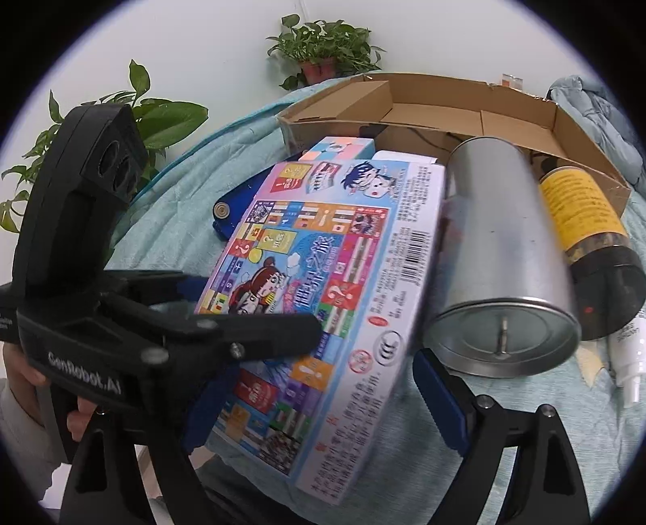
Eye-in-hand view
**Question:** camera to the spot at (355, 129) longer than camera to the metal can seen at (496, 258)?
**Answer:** Yep

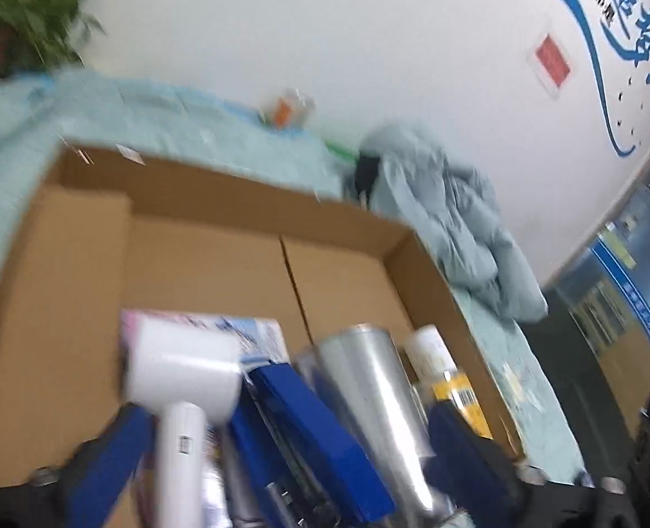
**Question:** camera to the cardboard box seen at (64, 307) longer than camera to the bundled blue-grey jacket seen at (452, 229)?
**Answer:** Nope

